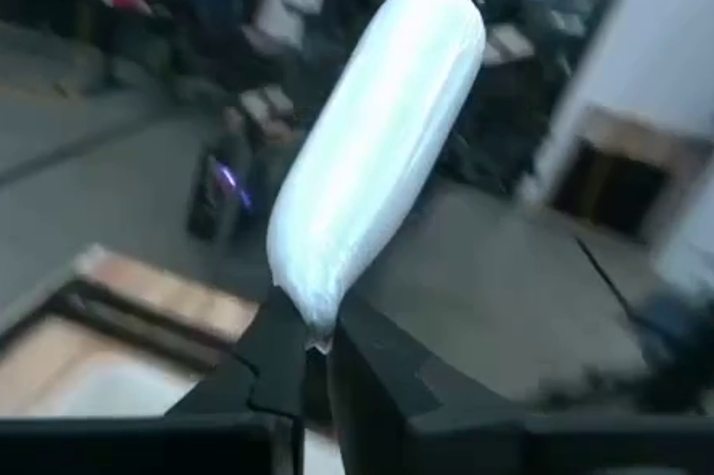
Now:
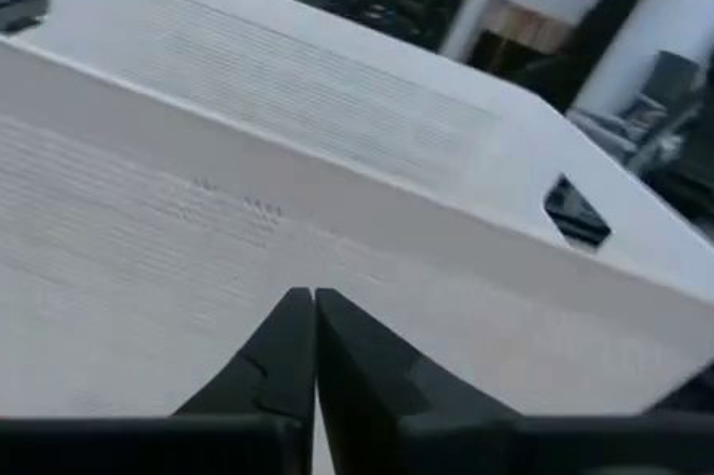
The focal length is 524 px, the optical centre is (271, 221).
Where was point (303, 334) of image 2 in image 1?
on the gripper
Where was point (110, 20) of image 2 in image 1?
hidden
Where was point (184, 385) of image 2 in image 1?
out of view
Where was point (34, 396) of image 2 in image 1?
out of view
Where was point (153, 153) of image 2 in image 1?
out of view
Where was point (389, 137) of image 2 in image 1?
out of view
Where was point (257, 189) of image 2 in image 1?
out of view
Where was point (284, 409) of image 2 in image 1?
on the gripper
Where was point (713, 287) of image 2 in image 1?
out of view
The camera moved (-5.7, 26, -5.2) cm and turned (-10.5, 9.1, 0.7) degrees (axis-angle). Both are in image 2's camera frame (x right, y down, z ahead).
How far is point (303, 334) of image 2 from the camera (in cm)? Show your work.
Same point in image 1: it moves with the camera, so can't triangulate
Depth ~ 8.2 cm
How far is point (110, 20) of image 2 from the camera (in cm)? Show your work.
Same point in image 1: hidden, so can't triangulate
Depth ~ 41.4 cm
